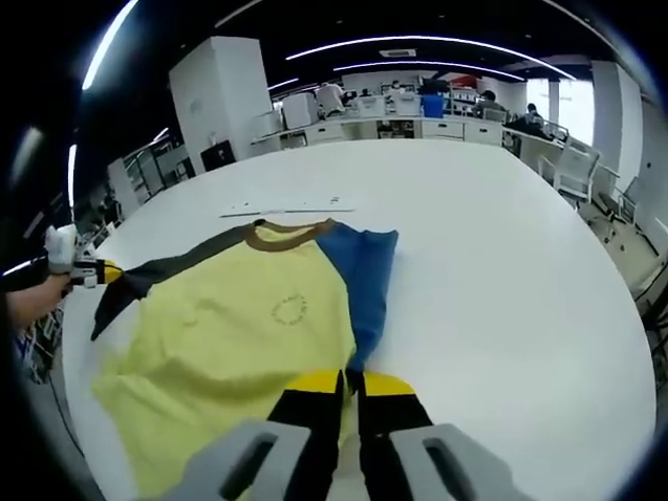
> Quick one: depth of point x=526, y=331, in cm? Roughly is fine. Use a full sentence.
The z-distance from the camera to point x=526, y=331 is 12 cm.
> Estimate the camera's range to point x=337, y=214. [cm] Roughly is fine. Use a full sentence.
Seen from the camera, point x=337, y=214 lies at a depth of 32 cm.
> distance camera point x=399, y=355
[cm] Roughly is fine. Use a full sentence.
From the lens, point x=399, y=355 is about 14 cm away.
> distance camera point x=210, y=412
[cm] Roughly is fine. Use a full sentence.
The camera is separated from point x=210, y=412 by 11 cm.
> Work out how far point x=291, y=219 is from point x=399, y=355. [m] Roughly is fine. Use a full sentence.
distance from point x=291, y=219 to point x=399, y=355 is roughly 0.26 m
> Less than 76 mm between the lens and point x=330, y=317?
No
